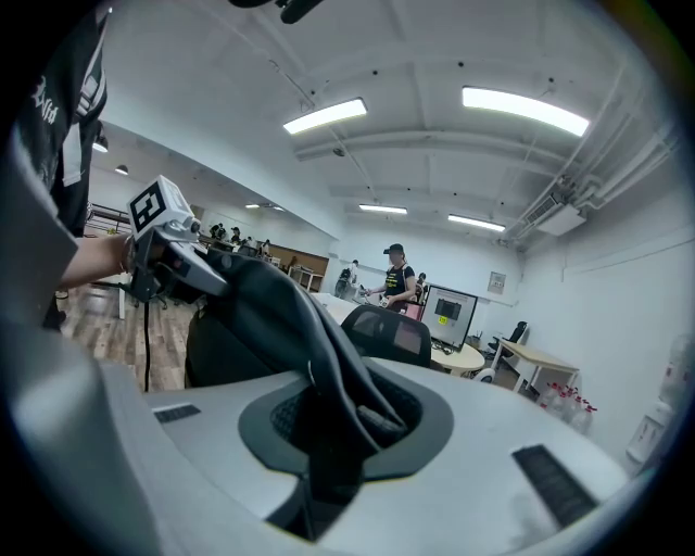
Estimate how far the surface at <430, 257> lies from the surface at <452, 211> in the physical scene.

roughly 148 cm

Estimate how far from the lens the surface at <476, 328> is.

Close to 373 cm.

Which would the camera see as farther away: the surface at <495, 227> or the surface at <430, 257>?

Farther: the surface at <430, 257>

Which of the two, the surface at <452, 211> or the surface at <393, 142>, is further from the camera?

The surface at <452, 211> is further away.

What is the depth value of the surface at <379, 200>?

Looks like 435 cm.

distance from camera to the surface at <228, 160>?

Looks like 228 cm.

